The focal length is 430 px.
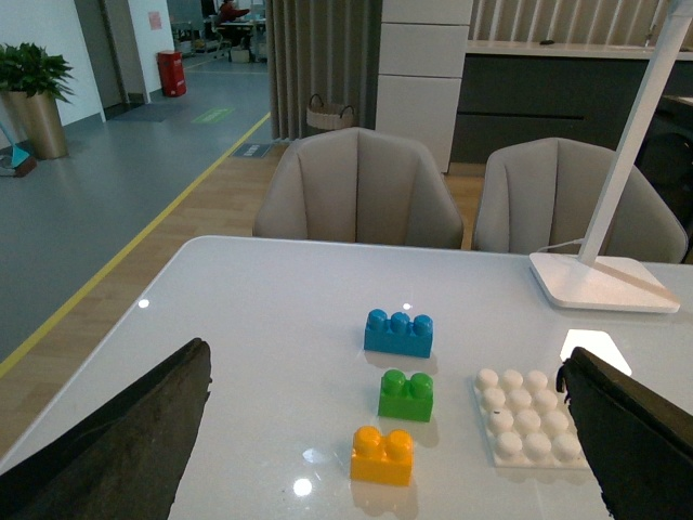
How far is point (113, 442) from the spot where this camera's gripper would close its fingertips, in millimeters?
57

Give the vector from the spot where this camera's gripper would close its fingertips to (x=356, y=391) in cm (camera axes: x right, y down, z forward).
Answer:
(0.6, 14.2, 46.1)

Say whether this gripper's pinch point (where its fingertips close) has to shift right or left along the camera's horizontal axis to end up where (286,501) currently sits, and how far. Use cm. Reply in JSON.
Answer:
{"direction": "left", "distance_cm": 6.9}

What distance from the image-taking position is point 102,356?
611 millimetres

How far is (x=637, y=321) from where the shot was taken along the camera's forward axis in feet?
2.342

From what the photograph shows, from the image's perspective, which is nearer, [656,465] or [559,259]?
[656,465]

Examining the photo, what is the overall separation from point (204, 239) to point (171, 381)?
0.885 metres

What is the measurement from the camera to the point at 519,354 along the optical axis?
0.630 metres

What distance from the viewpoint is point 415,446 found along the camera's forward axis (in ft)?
1.617

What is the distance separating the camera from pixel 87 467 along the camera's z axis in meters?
0.062

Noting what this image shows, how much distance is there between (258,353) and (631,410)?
58.3cm

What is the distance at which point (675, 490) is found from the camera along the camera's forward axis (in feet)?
0.230

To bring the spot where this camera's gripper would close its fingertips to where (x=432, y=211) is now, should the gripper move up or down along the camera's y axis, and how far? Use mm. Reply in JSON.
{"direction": "up", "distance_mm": 144}

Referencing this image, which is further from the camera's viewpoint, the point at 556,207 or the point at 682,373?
the point at 556,207

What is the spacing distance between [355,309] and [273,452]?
0.290m

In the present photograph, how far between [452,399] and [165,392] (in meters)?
0.527

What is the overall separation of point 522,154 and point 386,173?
0.324m

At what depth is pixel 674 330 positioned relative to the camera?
694 millimetres

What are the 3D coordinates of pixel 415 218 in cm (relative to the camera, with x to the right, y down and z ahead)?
(16.2, -11.1, 100.4)

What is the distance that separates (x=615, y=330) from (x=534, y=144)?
515 mm

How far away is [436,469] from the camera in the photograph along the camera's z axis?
1.540 ft

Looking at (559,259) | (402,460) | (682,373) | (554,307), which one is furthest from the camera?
(559,259)

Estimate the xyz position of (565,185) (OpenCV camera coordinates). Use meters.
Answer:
(0.525, -0.191, 1.023)

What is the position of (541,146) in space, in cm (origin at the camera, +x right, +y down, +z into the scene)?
(46.8, -28.4, 102.4)

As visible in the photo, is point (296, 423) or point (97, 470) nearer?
point (97, 470)

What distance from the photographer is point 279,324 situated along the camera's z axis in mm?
683

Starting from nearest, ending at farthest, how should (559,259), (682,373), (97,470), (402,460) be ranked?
1. (97,470)
2. (402,460)
3. (682,373)
4. (559,259)
